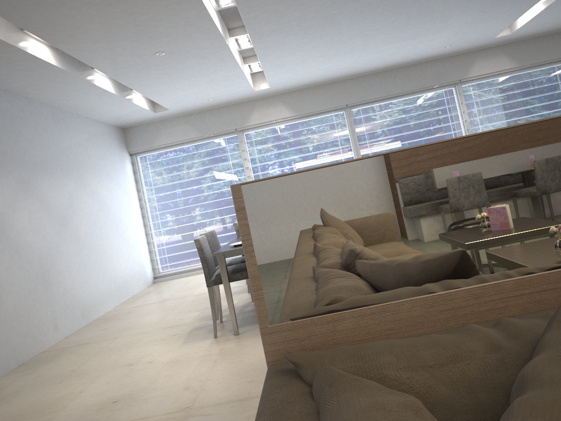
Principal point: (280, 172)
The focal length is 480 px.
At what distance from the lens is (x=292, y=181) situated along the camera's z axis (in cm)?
108

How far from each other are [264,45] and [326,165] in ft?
13.7

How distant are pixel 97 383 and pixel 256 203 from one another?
2.72 meters

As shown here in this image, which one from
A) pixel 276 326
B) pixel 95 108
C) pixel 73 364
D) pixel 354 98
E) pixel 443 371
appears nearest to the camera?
pixel 443 371

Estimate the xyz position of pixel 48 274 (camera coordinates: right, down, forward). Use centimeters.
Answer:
(-231, 101, 481)

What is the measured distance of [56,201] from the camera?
17.3ft

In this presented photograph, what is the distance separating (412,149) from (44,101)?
17.2 ft

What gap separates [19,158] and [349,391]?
4.84 metres

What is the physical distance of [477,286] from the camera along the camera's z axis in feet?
3.42

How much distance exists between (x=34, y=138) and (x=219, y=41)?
2244 mm

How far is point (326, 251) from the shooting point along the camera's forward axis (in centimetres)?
107

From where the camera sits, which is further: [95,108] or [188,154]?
[188,154]

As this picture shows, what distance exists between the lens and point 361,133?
302 inches

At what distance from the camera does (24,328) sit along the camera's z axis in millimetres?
4271

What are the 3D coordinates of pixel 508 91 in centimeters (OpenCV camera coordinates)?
(355, -125, 754)

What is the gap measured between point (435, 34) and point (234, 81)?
2.57m

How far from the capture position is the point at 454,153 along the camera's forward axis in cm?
106

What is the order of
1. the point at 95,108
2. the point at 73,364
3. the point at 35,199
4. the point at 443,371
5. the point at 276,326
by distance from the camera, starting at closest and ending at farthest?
the point at 443,371 < the point at 276,326 < the point at 73,364 < the point at 35,199 < the point at 95,108

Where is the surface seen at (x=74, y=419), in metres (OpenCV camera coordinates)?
(-1.12, 1.34, 2.63)

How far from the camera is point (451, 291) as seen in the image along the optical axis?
3.43 ft

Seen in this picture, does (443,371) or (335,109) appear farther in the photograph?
(335,109)

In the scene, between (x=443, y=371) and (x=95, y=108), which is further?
(x=95, y=108)

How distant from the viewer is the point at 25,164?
190 inches
